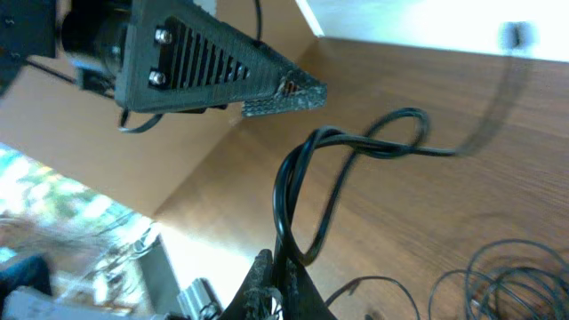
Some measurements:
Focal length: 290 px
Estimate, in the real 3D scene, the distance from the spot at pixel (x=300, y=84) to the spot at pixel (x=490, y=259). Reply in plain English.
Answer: They're about 367 mm apart.
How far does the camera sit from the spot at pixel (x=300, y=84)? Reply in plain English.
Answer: Its depth is about 232 mm.
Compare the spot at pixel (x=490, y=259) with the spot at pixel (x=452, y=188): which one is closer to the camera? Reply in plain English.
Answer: It's the spot at pixel (x=490, y=259).
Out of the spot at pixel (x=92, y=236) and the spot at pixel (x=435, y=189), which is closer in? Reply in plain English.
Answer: The spot at pixel (x=435, y=189) sits closer.
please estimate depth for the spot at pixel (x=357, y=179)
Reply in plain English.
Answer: Estimated at 573 mm.
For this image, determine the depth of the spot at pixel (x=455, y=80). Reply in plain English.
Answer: The depth is 580 mm.
